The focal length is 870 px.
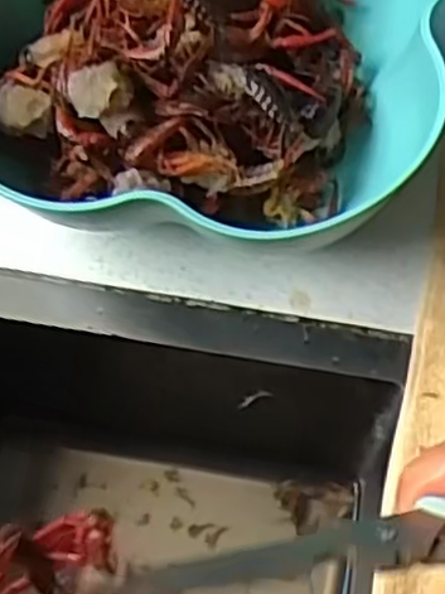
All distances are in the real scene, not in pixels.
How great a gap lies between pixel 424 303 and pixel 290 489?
0.649 ft

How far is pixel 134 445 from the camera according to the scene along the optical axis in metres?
0.59

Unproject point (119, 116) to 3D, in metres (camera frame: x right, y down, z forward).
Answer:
(-0.048, -0.085, 0.415)

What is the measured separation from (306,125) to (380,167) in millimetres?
45

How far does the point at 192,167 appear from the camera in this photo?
411 millimetres

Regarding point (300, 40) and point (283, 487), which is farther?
point (283, 487)

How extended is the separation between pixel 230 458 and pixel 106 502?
88mm

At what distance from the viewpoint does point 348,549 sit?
0.23m

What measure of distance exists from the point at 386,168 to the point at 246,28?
0.10m

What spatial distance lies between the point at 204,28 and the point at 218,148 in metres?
0.06

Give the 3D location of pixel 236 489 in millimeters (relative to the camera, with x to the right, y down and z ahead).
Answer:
(10, 128, 587)

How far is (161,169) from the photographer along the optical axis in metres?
0.41

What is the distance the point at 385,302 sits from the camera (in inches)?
17.31

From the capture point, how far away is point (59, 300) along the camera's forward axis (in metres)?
0.45

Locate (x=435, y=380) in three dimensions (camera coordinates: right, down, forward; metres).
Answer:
(0.104, 0.041, 0.420)

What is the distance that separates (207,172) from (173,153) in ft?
0.06

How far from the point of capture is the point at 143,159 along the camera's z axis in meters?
0.41

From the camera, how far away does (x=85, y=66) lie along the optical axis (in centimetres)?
40.9

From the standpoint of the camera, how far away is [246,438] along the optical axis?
1.824ft
